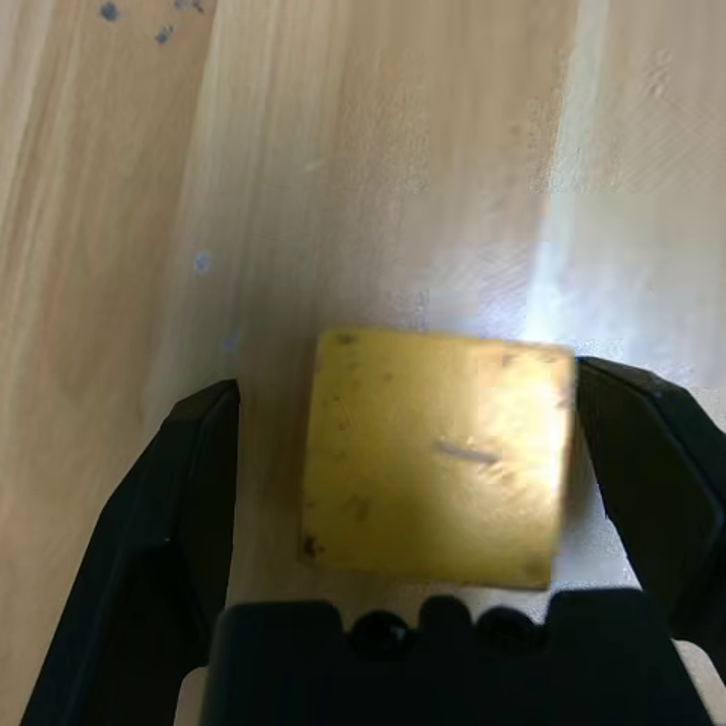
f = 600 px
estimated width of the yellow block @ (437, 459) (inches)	1.8
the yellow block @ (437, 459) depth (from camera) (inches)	4.1
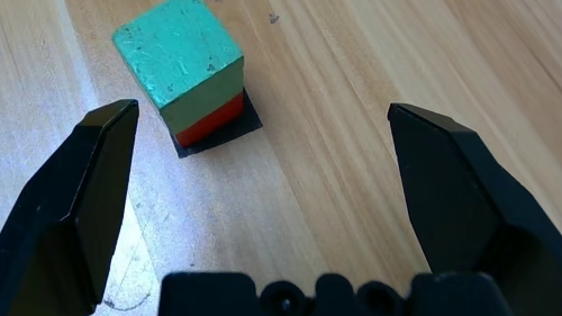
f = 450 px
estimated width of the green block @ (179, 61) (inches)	1.7
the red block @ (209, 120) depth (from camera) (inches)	9.1
